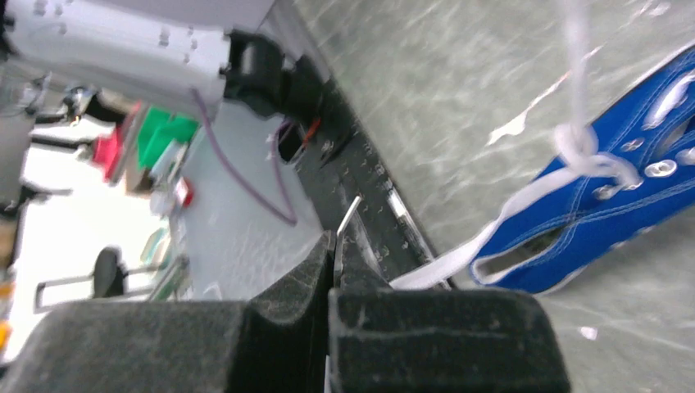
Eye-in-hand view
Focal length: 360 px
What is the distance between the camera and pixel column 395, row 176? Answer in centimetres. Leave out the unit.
40.8
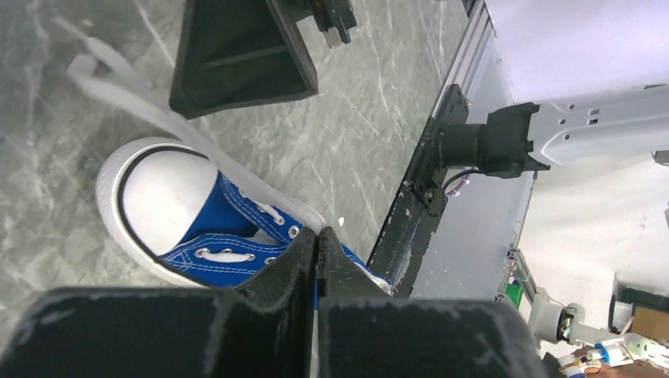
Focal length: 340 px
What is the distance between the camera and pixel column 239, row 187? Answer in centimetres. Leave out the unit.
23.9
